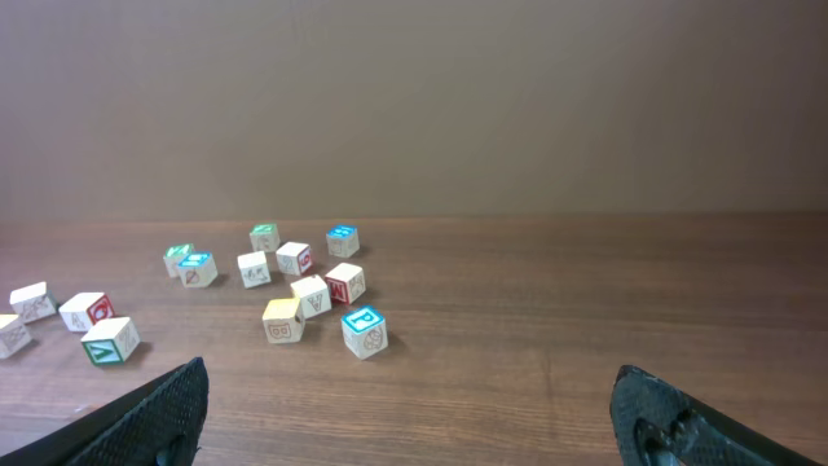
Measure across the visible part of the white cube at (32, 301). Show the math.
Real span ≈ 3.9 cm
Edge pixels: (27, 286), (38, 319)
Apparent span = √((38 − 27)² + (319 − 286)²) = 35 px
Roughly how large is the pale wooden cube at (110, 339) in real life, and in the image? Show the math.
Real span ≈ 4.3 cm
Edge pixels: (102, 321), (121, 362)
Apparent span = √((121 − 102)² + (362 − 321)²) = 45 px
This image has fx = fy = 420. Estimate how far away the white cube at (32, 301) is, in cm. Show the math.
Depth = focal length × real span ÷ apparent span = 420 × 3.9 ÷ 35 = 46.8 cm
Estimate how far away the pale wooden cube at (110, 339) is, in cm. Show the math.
Depth = focal length × real span ÷ apparent span = 420 × 4.3 ÷ 45 = 40.1 cm
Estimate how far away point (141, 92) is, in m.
0.605
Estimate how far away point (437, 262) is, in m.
0.513
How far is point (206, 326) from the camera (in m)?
0.427
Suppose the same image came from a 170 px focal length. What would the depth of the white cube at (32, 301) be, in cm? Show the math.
Depth = focal length × real span ÷ apparent span = 170 × 3.9 ÷ 35 = 18.9 cm
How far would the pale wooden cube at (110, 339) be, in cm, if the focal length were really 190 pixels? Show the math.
Depth = focal length × real span ÷ apparent span = 190 × 4.3 ÷ 45 = 18.2 cm
